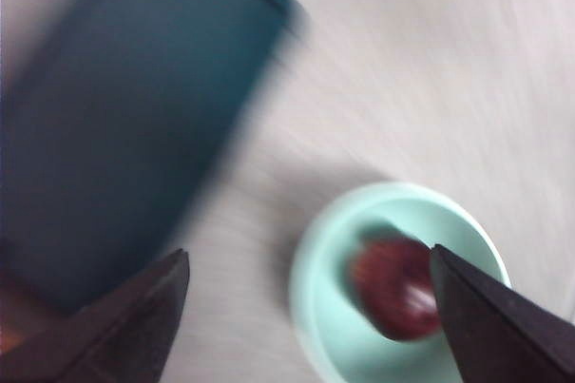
Prompt: Relative to my fingertips, how far to the side is the bowl at <343, 345>? Use millimetres. Return JSON. Positive means right.
Response: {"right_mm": 20}

Prompt: Does the TCP fall short of the bowl at <343, 345> after 200 mm along its heading? Return JSON.
Response: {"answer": false}

